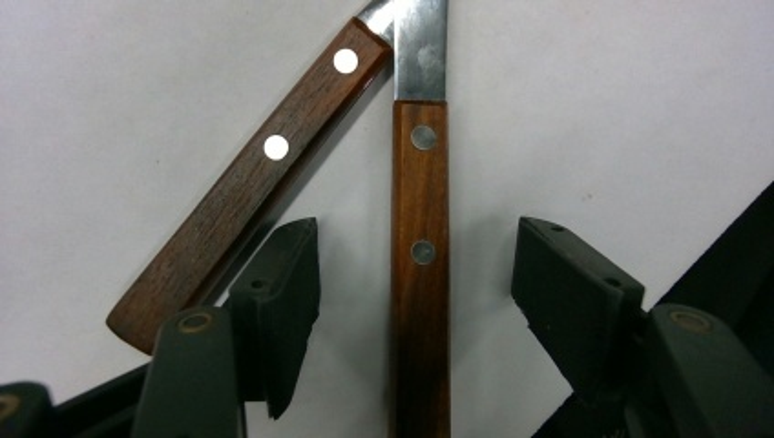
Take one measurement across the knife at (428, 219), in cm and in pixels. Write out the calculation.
Actual size ~ 1.4 cm
Endpoints: (393, 219), (448, 219)
Size in the image = 448 - 393 = 55 px
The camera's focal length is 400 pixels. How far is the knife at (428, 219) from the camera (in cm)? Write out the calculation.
Distance = focal length * actual size / size in the image = 400 * 1.4 / 55 = 10.2 cm
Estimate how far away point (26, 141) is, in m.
0.102
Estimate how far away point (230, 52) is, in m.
0.103
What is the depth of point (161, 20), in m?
0.103
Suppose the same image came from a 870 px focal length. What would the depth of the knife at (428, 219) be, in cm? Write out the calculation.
Distance = focal length * actual size / size in the image = 870 * 1.4 / 55 = 22.1 cm
